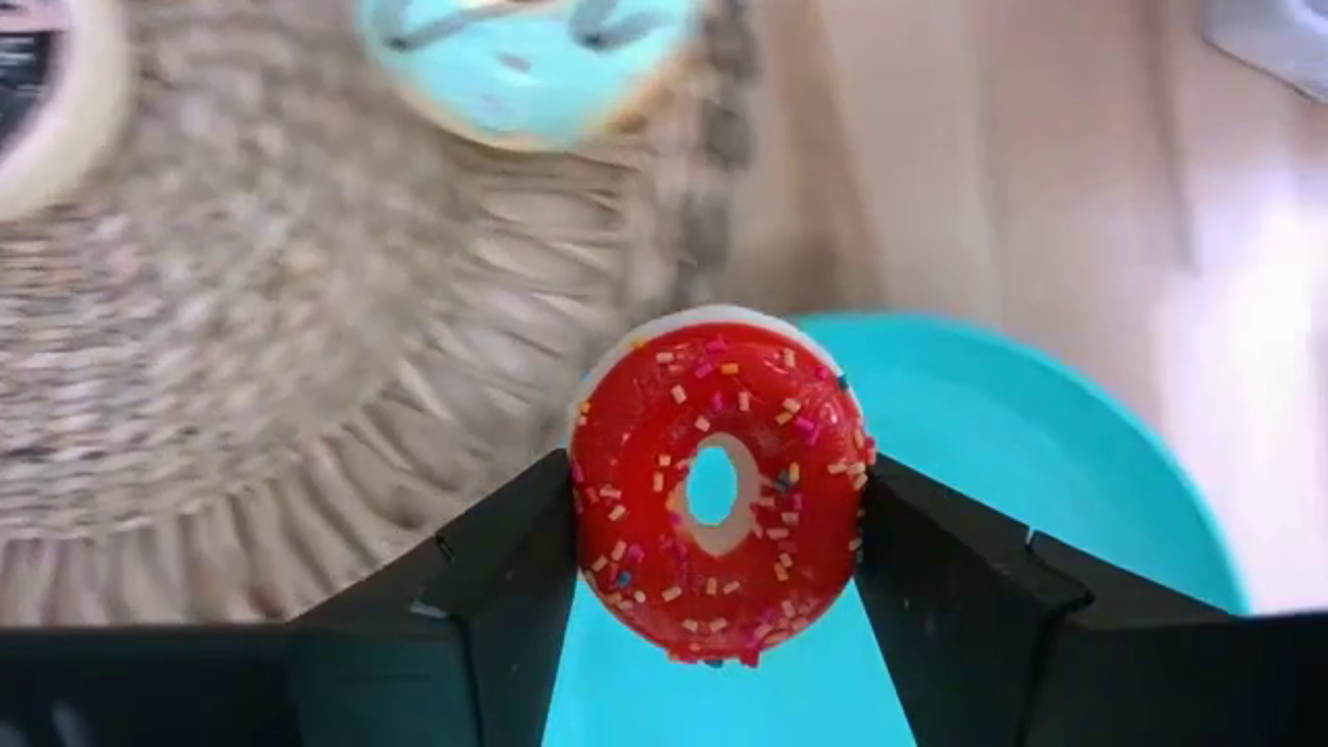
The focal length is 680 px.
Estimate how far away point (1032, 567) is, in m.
0.068
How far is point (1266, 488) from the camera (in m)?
0.192
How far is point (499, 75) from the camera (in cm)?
15.1
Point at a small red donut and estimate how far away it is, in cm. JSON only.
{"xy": [716, 380], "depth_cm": 8.9}
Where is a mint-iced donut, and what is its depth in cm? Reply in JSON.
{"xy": [528, 73], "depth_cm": 15.1}
